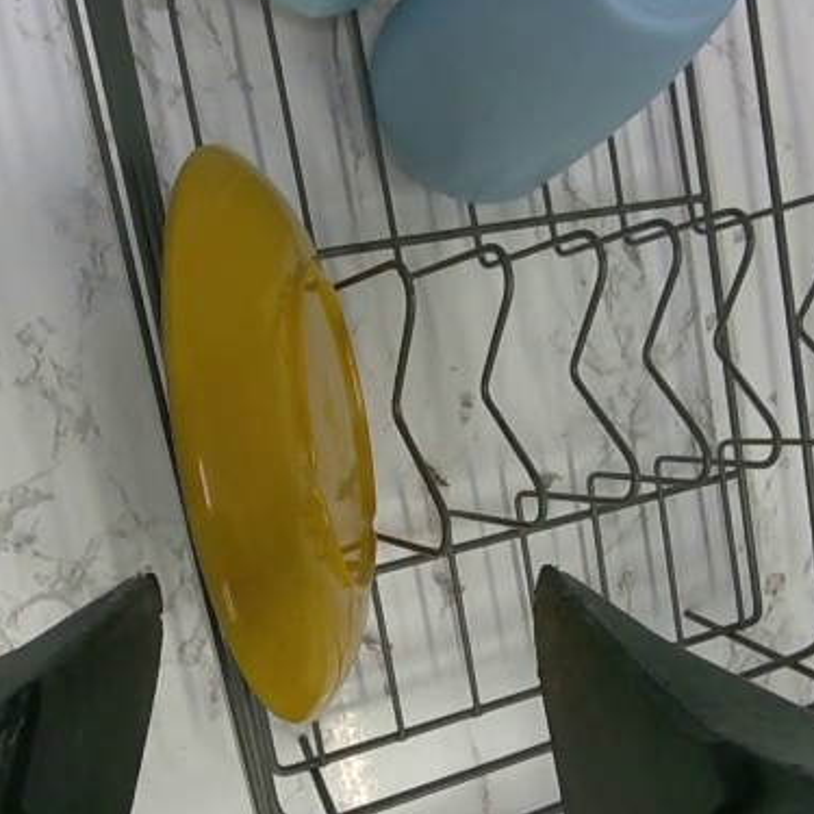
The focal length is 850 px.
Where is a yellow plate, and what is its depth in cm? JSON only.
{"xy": [272, 443], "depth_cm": 16.9}
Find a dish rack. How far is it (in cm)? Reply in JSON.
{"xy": [697, 441], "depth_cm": 36.0}
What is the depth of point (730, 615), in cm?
37.3
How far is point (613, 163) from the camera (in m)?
0.335
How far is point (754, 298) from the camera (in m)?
0.365
